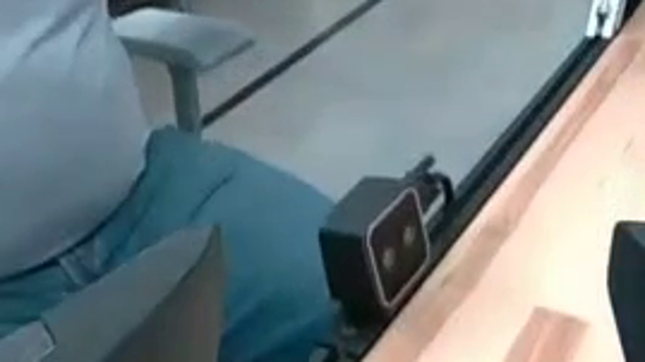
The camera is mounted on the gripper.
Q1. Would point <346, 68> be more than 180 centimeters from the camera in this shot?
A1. yes

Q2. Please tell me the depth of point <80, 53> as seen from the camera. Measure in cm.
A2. 72.1 centimeters

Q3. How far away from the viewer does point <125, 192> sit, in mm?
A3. 799 millimeters

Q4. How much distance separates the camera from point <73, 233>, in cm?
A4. 76.0 centimeters

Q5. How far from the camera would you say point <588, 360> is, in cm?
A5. 32.2 centimeters

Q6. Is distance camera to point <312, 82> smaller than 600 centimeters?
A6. yes

